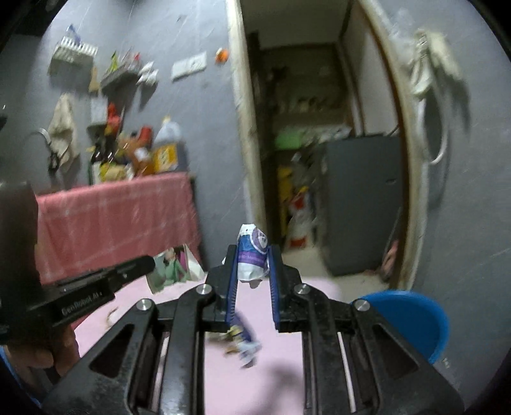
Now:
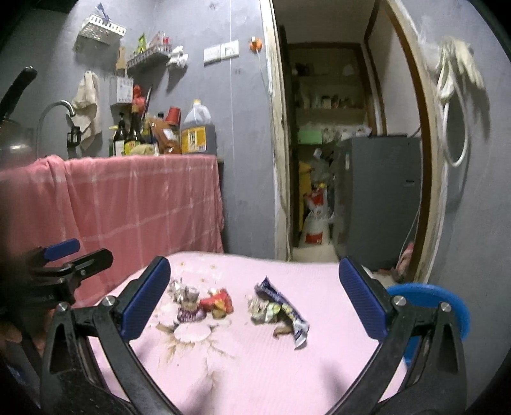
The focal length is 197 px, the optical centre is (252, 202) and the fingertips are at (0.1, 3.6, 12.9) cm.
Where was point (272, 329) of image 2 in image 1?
[225, 348]
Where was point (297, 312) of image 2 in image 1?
[249, 332]
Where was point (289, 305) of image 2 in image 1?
[241, 325]
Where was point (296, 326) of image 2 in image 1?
[241, 348]
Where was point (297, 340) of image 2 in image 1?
[241, 360]
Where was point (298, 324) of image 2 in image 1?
[243, 345]
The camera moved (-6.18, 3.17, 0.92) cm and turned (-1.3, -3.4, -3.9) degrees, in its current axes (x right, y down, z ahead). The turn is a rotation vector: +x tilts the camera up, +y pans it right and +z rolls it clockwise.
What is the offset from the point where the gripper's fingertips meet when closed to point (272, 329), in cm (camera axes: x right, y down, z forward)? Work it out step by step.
In image 1: (225, 348)
Lens distortion: too large to triangulate
Depth: about 21.1 cm
Right of the camera: about 2.6 cm
Down from the camera: about 16.1 cm
Offset = (right, down, depth) - fingertips = (2.6, 16.1, 21.1) - (0.1, 3.6, 12.9) = (2.5, 12.5, 8.2) cm
Between the fingers? no
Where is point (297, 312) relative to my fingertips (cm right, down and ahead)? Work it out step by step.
In image 1: (249, 332)
Lens distortion: too large to triangulate
Depth: about 21.8 cm
Right of the camera: about 5.8 cm
Down from the camera: about 14.0 cm
Offset = (right, down, depth) - fingertips = (5.8, 14.0, 21.8) - (0.1, 3.6, 12.9) = (5.7, 10.4, 8.9) cm
Between the fingers? no
